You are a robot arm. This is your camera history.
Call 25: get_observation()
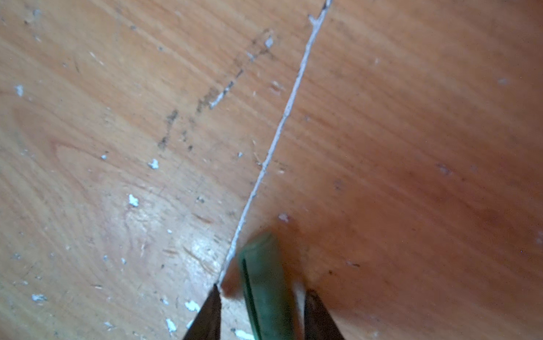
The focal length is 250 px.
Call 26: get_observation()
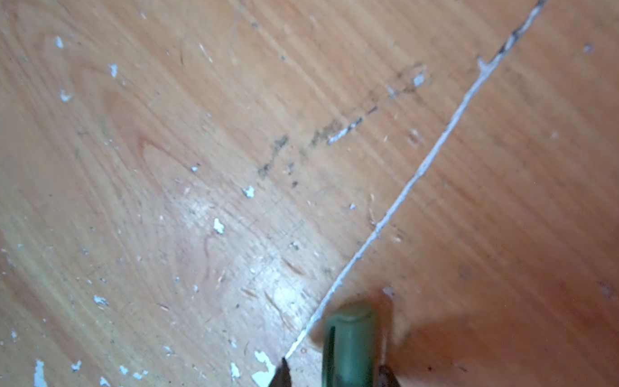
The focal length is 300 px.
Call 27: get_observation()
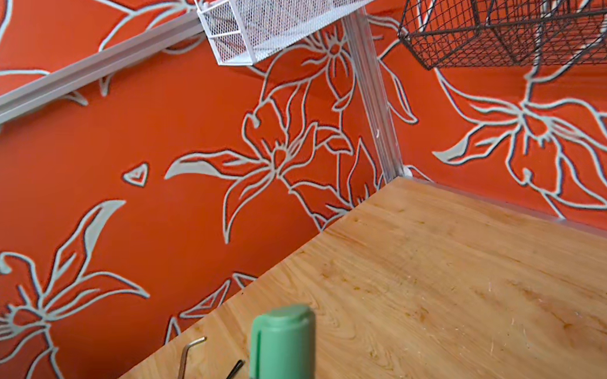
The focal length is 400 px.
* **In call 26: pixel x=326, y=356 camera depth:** 0.098 metres
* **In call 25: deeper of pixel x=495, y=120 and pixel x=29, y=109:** pixel x=29, y=109
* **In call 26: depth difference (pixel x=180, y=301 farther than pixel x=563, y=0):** 0.057 metres
